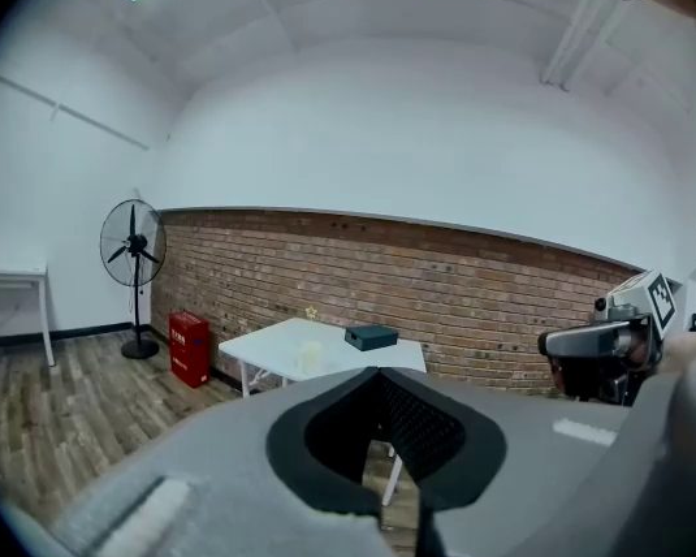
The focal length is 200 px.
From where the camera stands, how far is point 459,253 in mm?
990

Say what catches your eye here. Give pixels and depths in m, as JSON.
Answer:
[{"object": "cup", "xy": [308, 358], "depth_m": 0.618}]

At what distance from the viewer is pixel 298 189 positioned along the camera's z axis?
1116mm

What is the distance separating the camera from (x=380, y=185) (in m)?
0.980

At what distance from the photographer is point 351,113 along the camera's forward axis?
1021mm

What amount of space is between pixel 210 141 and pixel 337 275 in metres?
1.712

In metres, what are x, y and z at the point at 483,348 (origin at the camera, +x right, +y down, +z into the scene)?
(0.772, 0.413, 0.944)

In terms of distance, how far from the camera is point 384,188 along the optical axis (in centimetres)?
97.5

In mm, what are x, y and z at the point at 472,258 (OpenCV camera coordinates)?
(700, -114, 968)

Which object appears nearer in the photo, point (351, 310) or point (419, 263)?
point (419, 263)

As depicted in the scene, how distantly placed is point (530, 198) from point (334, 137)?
118.5 cm

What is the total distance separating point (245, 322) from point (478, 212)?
1.662 m

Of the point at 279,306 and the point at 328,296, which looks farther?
the point at 279,306

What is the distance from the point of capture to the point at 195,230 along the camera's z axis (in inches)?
62.09

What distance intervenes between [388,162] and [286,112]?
35.55 inches

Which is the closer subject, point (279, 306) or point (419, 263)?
point (419, 263)

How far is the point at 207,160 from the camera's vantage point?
54.18 inches

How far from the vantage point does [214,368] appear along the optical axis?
4.949ft
